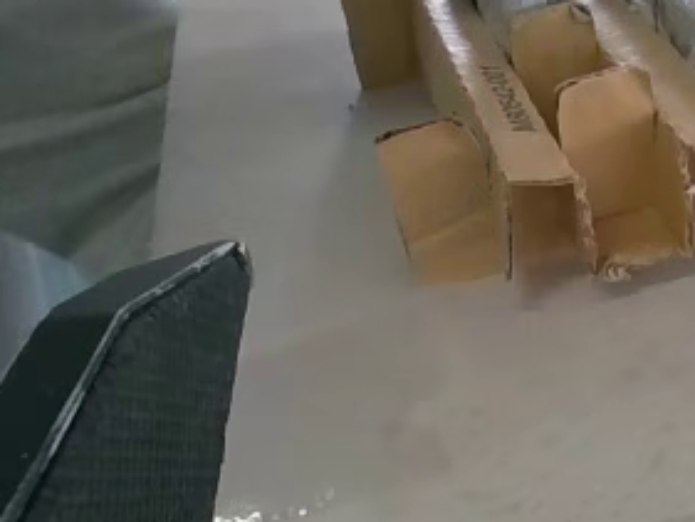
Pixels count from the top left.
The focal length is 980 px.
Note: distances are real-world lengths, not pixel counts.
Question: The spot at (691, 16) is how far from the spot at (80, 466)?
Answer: around 22.8 centimetres

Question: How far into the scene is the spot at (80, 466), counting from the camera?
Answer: around 6.9 centimetres

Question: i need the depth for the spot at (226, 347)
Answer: around 9.9 centimetres

